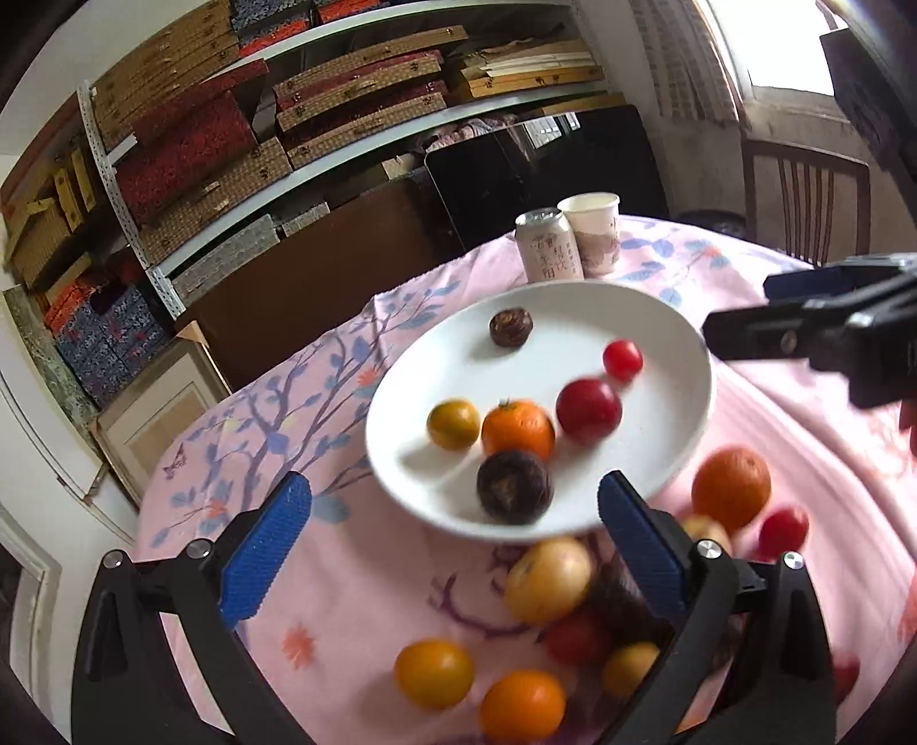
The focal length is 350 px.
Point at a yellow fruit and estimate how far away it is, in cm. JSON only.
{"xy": [452, 424], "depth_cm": 22.7}
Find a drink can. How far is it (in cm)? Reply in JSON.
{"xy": [547, 246], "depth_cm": 33.3}
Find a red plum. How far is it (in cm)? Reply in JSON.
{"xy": [588, 410], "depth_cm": 18.7}
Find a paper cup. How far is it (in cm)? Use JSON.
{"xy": [593, 231], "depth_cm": 33.9}
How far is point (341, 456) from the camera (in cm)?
29.6
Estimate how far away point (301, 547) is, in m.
0.225
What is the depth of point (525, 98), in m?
0.966
